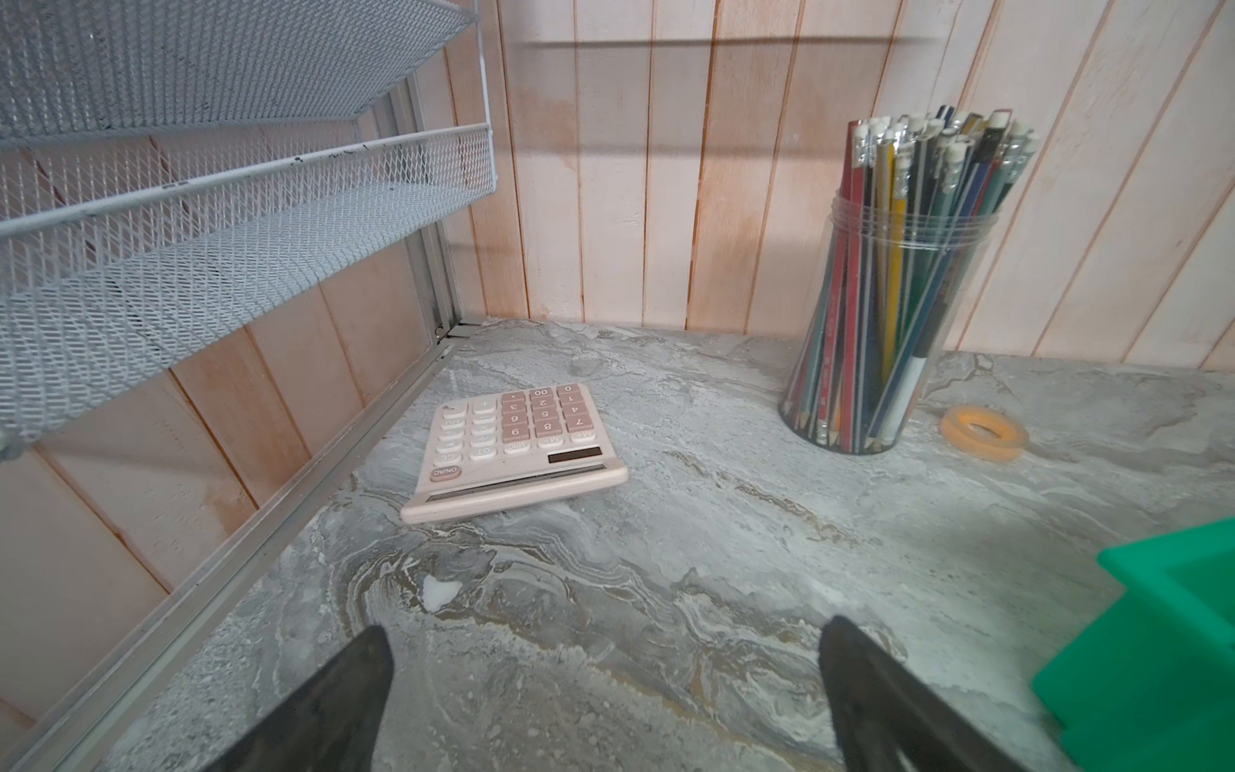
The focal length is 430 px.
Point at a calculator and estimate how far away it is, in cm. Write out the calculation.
Position in the image: (516, 448)
Endpoints: (422, 464), (606, 434)
Size in pixels = √((606 − 422)² + (464 − 434)²) = 186 px
Real size ≈ 12.1 cm
Distance = focal length × real size ÷ size in pixels = 430 × 12.1 ÷ 186 = 28.0 cm
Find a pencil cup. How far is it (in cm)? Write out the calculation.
Position in the image: (898, 258)
Endpoints: (850, 453), (913, 214)
Size in pixels = √((913 − 850)² + (453 − 214)²) = 247 px
Real size ≈ 14.8 cm
Distance = focal length × real size ÷ size in pixels = 430 × 14.8 ÷ 247 = 25.8 cm
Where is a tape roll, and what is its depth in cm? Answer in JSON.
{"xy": [997, 443], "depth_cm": 29.7}
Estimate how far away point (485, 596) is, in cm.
23.1
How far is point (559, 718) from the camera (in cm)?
18.5
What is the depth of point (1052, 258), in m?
0.40
